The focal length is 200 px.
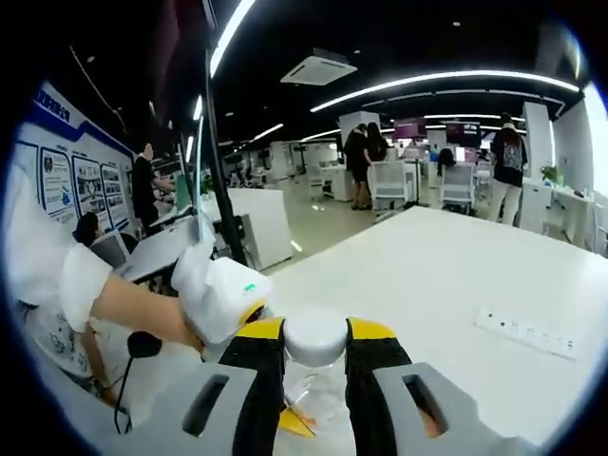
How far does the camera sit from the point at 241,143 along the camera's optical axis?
4.952 meters

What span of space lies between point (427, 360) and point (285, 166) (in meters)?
5.523

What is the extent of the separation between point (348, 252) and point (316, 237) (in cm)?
214.2

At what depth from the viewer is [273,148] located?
5027 millimetres

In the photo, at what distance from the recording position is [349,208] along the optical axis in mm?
3796

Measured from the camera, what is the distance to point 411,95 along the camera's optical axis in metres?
3.844

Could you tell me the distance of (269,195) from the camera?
74.45 inches

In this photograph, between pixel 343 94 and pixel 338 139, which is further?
pixel 338 139

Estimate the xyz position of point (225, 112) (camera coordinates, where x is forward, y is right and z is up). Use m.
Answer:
(3.792, -2.066, 2.805)

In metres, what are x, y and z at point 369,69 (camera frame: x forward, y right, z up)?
(2.677, 1.014, 2.958)

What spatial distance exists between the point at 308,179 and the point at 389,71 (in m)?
3.259

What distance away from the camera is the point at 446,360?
19.9cm

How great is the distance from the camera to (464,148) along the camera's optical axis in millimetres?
2238

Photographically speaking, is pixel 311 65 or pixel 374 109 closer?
pixel 311 65

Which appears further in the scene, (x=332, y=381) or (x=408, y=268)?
(x=408, y=268)

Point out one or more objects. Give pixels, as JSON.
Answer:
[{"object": "white power strip", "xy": [526, 332]}]

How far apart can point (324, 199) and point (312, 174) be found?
76.0cm

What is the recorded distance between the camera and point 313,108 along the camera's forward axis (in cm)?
462.7
